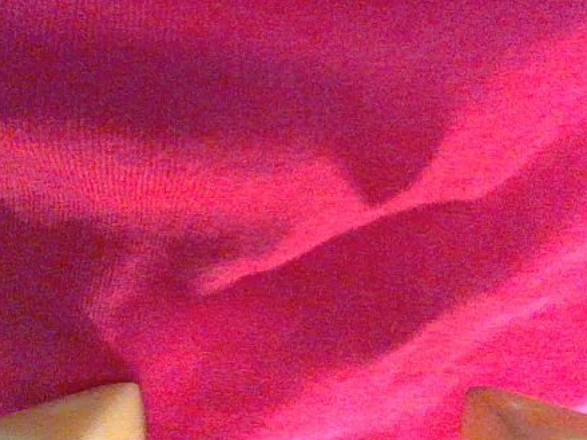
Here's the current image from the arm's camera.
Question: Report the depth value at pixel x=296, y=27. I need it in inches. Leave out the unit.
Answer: 2.7

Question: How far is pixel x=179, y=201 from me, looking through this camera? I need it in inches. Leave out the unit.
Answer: 3.0

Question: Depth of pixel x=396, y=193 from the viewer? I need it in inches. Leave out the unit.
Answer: 3.2

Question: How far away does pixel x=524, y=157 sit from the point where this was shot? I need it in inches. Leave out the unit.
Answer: 3.3

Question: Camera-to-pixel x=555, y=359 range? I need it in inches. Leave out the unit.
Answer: 4.2

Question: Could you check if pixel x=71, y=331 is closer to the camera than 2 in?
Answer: No.

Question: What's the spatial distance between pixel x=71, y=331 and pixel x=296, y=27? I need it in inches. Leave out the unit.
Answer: 2.3

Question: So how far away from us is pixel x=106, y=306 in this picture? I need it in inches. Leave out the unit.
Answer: 3.3

